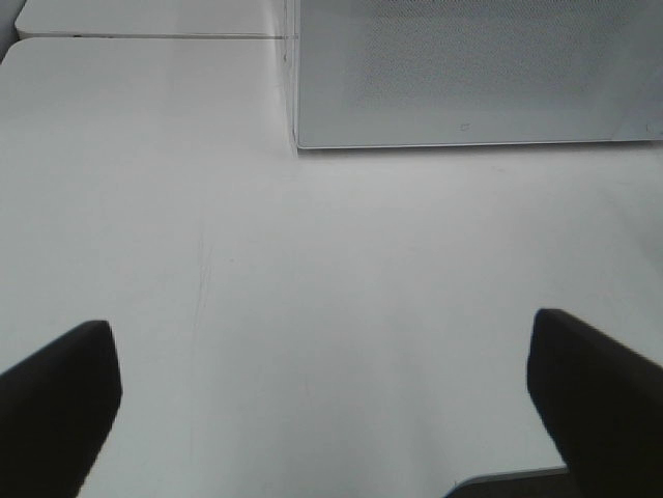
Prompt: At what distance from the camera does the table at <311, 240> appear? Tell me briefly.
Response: 486 millimeters from the camera.

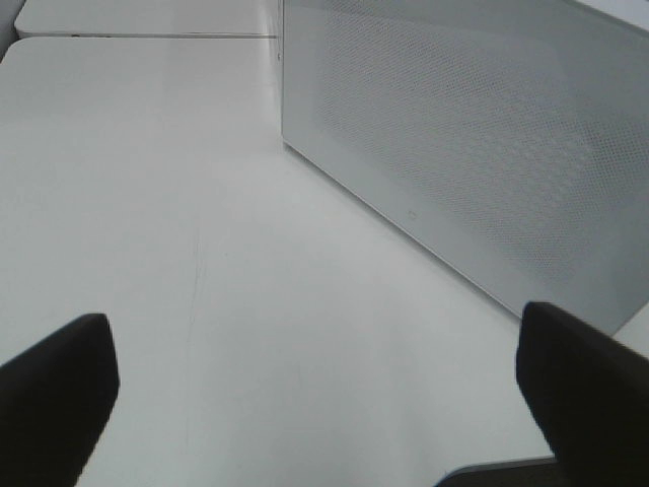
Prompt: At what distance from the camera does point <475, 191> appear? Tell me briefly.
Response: 390 millimeters from the camera.

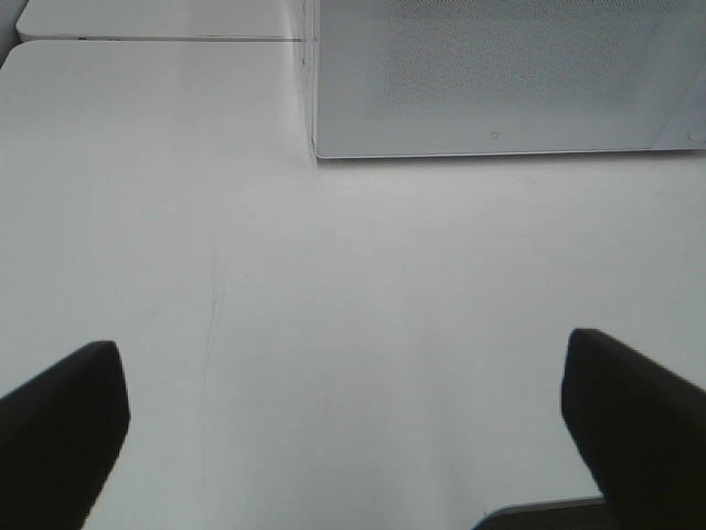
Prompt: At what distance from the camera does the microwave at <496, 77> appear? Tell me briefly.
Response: 506 millimeters from the camera.

